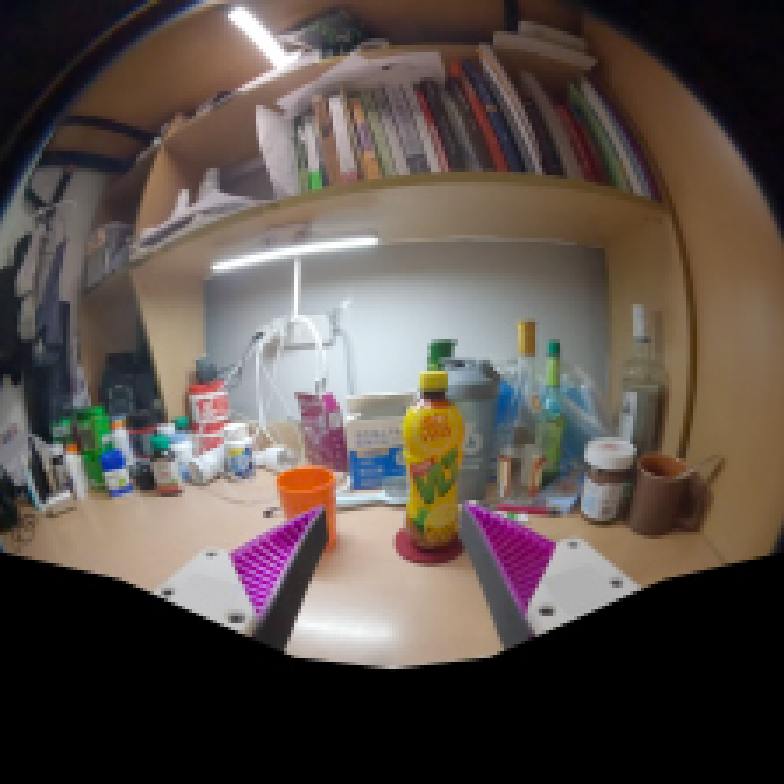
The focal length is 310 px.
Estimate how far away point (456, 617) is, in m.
0.225
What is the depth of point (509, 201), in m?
0.346
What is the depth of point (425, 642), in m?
0.197
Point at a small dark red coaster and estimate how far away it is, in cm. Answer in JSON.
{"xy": [425, 558], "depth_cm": 32.2}
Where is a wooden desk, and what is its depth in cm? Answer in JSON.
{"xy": [393, 603], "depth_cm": 25.2}
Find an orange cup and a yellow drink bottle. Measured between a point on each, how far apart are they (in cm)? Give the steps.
Orange cup: pixel (309, 495), depth ≈ 32.4 cm
Yellow drink bottle: pixel (432, 460), depth ≈ 30.9 cm
Gap in the image plane ≈ 14.3 cm
Depth gap = 32.4 − 30.9 = 1.5 cm
Straight-line distance = √(gap in the image plane² + depth gap²) = √(14.3² + 1.5²) = 14.4 cm
